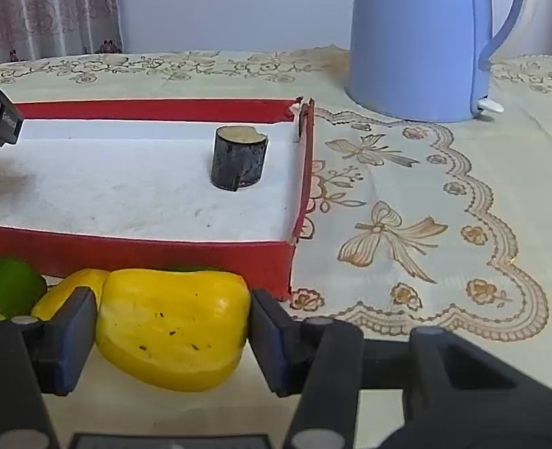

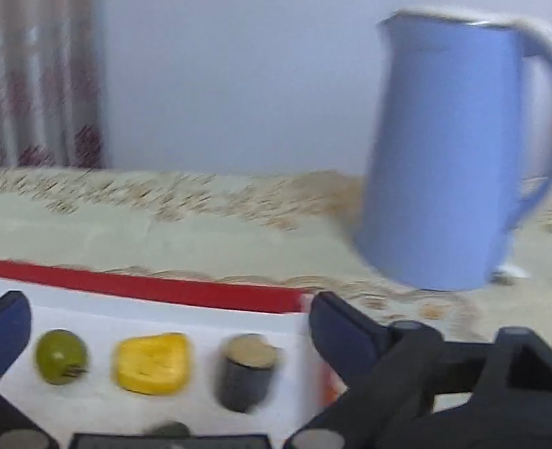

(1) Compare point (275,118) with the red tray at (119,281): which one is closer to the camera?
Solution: the red tray at (119,281)
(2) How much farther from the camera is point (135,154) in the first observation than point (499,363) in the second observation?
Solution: 11.8 in
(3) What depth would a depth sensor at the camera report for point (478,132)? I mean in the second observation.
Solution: approx. 14.9 in
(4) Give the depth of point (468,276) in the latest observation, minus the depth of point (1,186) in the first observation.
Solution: 3.4 in
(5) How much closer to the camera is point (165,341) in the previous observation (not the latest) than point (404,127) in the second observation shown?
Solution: 11.0 in
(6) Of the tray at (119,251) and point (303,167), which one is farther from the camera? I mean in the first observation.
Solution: point (303,167)
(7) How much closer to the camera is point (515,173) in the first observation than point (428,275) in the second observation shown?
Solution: 2.2 in
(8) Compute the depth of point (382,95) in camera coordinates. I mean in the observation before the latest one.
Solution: approx. 18.3 in
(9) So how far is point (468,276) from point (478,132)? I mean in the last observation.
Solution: approx. 4.9 in
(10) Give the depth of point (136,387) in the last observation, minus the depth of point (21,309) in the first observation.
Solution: 2.8 in
